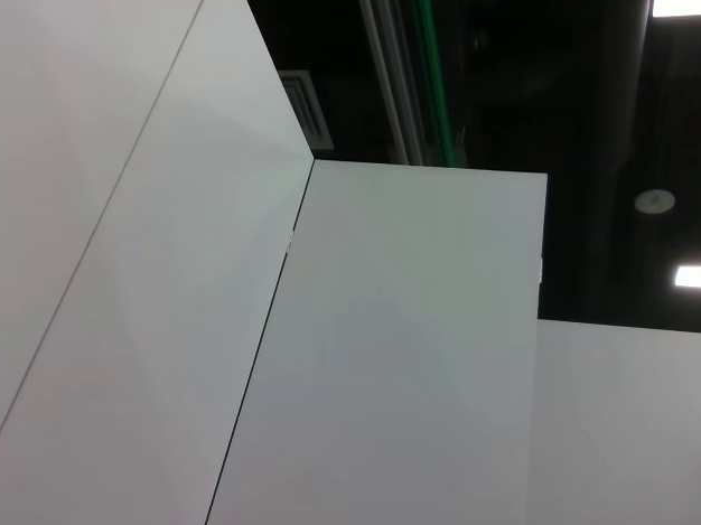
estimated depth of the surface at column 49, row 68: 58 centimeters.
distance camera to the surface at column 255, row 485: 89 centimeters.
the surface at column 49, row 68 to the surface at column 255, row 485 straight line: 56 centimeters.
